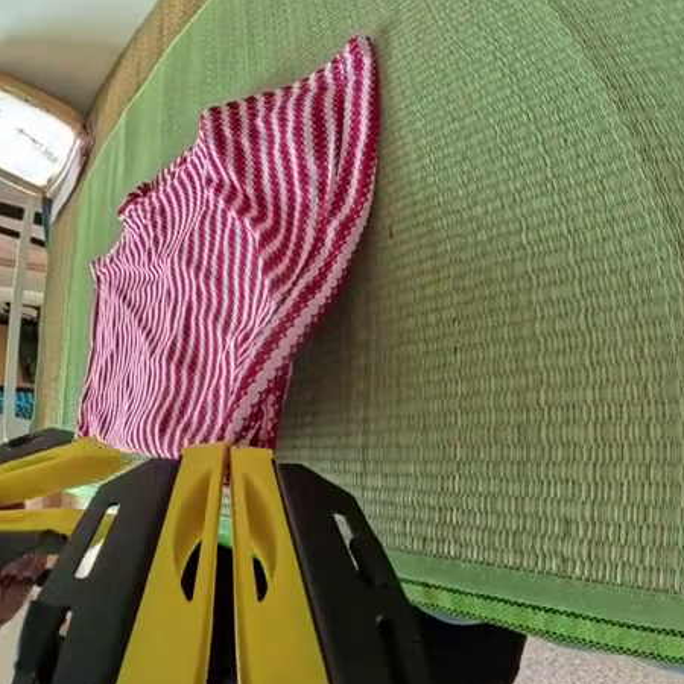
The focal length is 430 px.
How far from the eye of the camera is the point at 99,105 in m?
0.71

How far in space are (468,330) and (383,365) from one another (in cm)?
4.4

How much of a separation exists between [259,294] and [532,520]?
0.626ft

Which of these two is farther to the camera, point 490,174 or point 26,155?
point 26,155

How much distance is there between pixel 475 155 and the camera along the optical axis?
0.627 ft

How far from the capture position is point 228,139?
29.8 cm

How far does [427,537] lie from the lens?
0.16 m

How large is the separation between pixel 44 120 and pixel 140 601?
3.137 ft

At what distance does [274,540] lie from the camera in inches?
3.21

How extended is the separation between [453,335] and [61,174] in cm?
96.3

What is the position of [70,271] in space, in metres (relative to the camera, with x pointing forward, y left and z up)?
(0.678, 0.476, 0.155)

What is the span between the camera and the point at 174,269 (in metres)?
0.35

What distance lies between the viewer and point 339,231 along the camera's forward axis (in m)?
0.22

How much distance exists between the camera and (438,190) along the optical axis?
0.20 m

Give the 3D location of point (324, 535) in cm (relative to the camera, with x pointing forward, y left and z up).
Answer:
(8.3, 0.2, -4.0)

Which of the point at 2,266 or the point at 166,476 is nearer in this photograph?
the point at 166,476

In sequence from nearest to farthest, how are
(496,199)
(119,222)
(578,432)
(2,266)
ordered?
1. (578,432)
2. (496,199)
3. (119,222)
4. (2,266)

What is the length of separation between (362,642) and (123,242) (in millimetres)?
496

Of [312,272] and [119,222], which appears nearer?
[312,272]

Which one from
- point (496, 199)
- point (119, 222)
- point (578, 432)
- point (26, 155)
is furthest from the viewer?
point (26, 155)

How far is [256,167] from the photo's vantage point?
0.937ft

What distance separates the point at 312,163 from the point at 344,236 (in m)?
0.06

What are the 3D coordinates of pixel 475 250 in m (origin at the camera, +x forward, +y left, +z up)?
(0.183, -0.057, 0.040)
